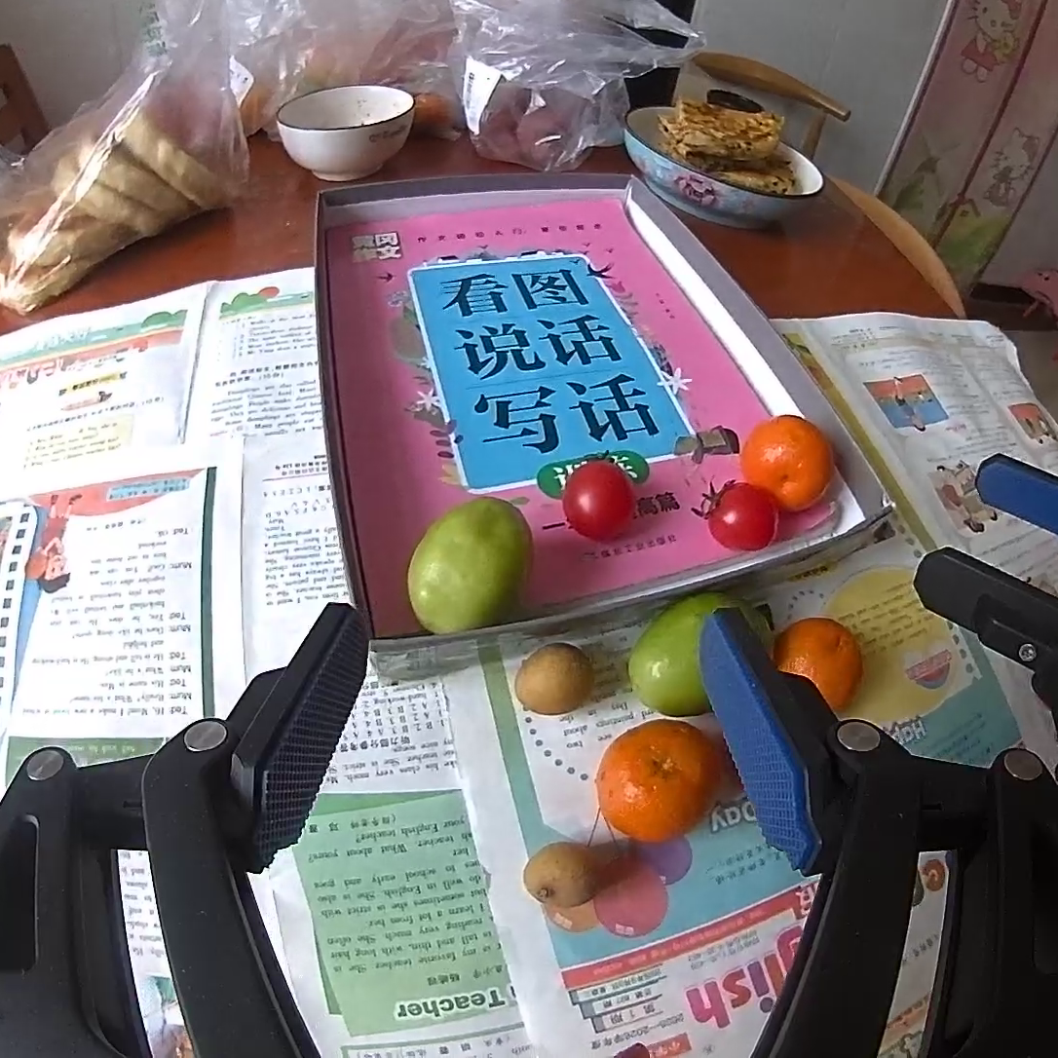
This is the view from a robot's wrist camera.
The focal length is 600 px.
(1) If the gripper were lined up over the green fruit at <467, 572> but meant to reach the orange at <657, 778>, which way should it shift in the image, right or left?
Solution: right
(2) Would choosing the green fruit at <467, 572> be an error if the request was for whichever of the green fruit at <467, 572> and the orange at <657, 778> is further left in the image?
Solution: no
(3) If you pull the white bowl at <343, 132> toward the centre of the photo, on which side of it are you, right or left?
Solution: right
